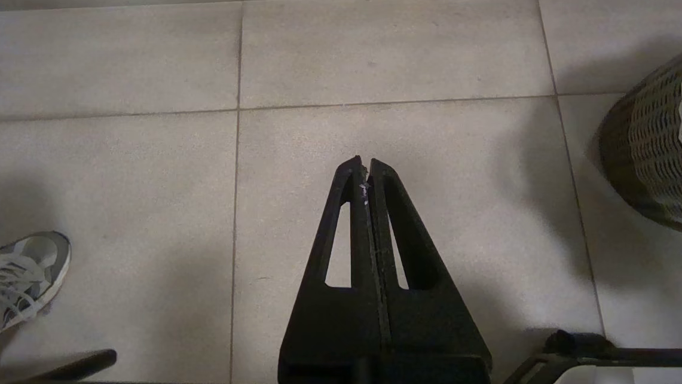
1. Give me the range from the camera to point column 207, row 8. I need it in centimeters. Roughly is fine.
77 centimeters
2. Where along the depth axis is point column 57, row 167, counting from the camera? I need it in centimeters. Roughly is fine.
70 centimeters
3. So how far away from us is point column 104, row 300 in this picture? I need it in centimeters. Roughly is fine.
65 centimeters
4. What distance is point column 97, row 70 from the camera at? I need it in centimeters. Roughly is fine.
74 centimeters
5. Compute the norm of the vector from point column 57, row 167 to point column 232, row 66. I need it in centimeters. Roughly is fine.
37 centimeters
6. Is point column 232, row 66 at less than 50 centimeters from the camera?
nope
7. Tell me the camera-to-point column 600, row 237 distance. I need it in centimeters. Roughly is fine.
67 centimeters
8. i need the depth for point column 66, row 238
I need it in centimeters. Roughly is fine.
67 centimeters
